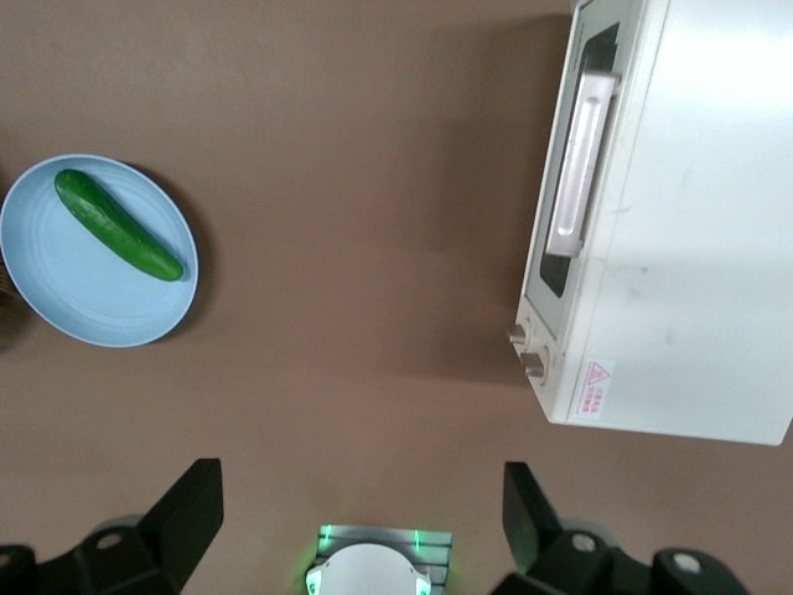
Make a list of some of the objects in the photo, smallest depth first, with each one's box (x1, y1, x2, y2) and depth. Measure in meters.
1. white toaster oven: [510, 0, 793, 444], 0.364 m
2. green cucumber: [55, 170, 183, 281], 0.511 m
3. light blue plate: [0, 155, 198, 347], 0.568 m

